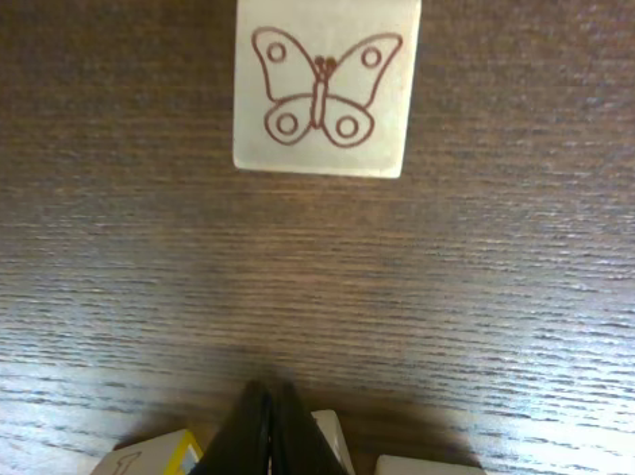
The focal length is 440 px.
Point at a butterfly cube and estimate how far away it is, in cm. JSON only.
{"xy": [323, 49], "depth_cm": 7.4}
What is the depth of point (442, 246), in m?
0.109
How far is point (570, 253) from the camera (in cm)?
10.4
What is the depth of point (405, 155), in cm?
10.5
